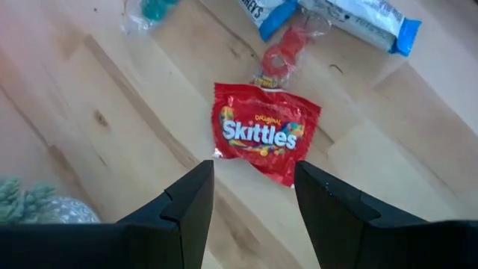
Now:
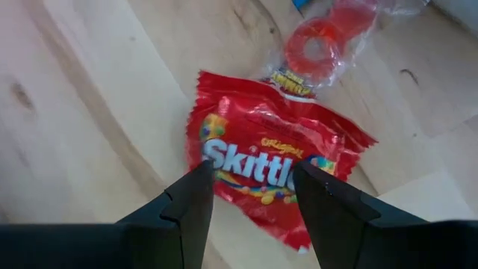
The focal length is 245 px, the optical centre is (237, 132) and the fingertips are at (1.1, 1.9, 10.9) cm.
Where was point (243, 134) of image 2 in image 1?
[244, 114]
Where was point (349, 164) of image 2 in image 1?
[312, 126]
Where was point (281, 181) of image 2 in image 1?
[270, 140]
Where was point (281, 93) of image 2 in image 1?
[261, 89]
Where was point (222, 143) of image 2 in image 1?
[232, 122]
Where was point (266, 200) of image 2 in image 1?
[263, 153]
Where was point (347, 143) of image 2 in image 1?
[307, 112]
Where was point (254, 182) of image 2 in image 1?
[254, 143]
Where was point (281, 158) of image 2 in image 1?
[268, 126]
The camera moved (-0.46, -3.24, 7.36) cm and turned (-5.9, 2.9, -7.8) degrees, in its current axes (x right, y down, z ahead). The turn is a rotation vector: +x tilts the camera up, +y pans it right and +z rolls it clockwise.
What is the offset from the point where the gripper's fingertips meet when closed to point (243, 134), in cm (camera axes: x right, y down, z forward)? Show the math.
In image 1: (244, 114)
Lens distortion: small
With the camera's turn undone = (244, 114) rotated by (5.9, -2.9, 7.8) degrees = (236, 89)
Shift in y = 89 − 134 = -45 px
Pixels from centre = 89 − 132 = -43 px
Depth = (focal length × move down − pixels from centre × move ahead) ÷ shift = (245 × (-3.24) − (-43) × 7.36) ÷ (-45) = (-793.8 − (-316.48)) ÷ (-45) = -477.32 ÷ (-45) = 10.6 cm
Right of the camera = (x − centre x) × depth ÷ focal length = (243 − 237) × 10.6 ÷ 245 = 0.3 cm
Down from the camera = (y − centre y) × depth ÷ focal length = (134 − 132) × 10.6 ÷ 245 = 0.1 cm
Offset = (right, down, depth) − fingertips = (0.3, 0.1, 10.6) − (1.1, 1.9, 10.9) = (-0.8, -1.8, -0.3) cm
Would closing now pinch that exact spot? maybe
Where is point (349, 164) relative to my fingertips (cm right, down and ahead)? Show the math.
In image 1: (312, 126)
Lens distortion: small
With the camera's turn undone = (312, 126) rotated by (5.9, -2.9, 7.8) degrees = (301, 110)
Shift in y = 110 − 164 = -54 px
Pixels from centre = 110 − 132 = -22 px
Depth = (focal length × move down − pixels from centre × move ahead) ÷ shift = (245 × (-3.24) − (-22) × 7.36) ÷ (-54) = (-793.8 − (-161.92)) ÷ (-54) = -631.88 ÷ (-54) = 11.7 cm
Right of the camera = (x − centre x) × depth ÷ focal length = (349 − 237) × 11.7 ÷ 245 = 5.3 cm
Down from the camera = (y − centre y) × depth ÷ focal length = (164 − 132) × 11.7 ÷ 245 = 1.5 cm
Offset = (right, down, depth) − fingertips = (5.3, 1.5, 11.7) − (1.1, 1.9, 10.9) = (4.2, -0.4, 0.8) cm
Would closing now pinch that exact spot? maybe
